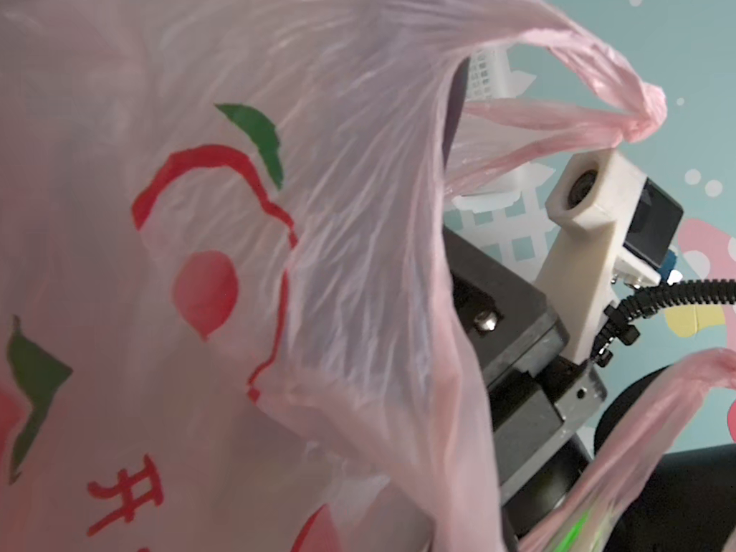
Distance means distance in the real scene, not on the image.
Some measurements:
### How far do you reckon the spot at (x=368, y=127) is from the spot at (x=668, y=8)?
61.4 centimeters

### What's the camera-distance offset of the spot at (x=668, y=8) beyond the spot at (x=145, y=119)?
39.5 centimeters

### What distance separates the spot at (x=308, y=15) from the camera?
10.5 centimeters

### I want to know how far the spot at (x=311, y=98) is from the camera.
10.1 centimeters

### Give me the range from the camera to the spot at (x=150, y=126).
11.4 centimeters

### Where along the depth axis is the spot at (x=227, y=119), counting from the camera?
10.7 centimeters

### If I drew a straight line from the spot at (x=227, y=119) to the spot at (x=150, y=126), how long would it be?
1.8 centimeters

### Tell me the distance between the camera and the spot at (x=368, y=127).
9.7 centimeters

